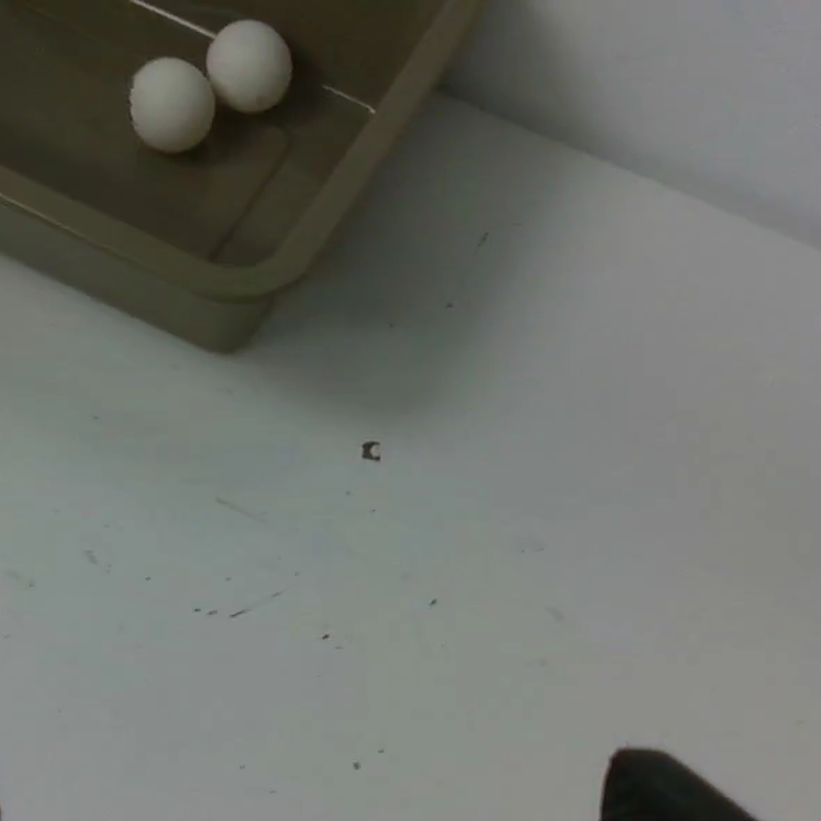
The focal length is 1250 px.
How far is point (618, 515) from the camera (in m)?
0.524
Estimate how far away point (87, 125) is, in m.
0.598
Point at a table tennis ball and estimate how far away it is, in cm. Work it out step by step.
Position in the image: (169, 87)
Edges: (173, 58), (173, 152)
Apparent size = 152 - 58 = 94 px
Real size ≈ 4.0 cm
Distance = focal length × real size / apparent size = 1250 × 4.0 / 94 = 53.2 cm
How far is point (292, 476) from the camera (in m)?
0.523
